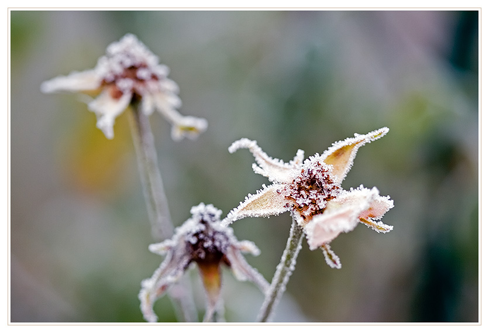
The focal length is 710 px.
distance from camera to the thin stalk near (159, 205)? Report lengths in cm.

Estimated at 15.1 centimetres.

